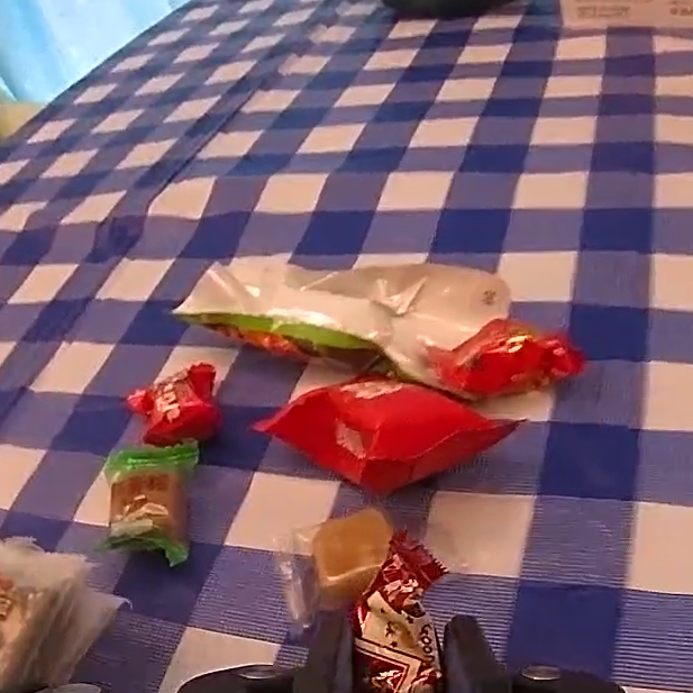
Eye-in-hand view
If the red wrapper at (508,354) had to be moved to sit on the centre marker, should it go right or left? Answer: left
Which way do you tap the red wrapper, right or left in this view, to open the gap between it and the red snack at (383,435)? Answer: right
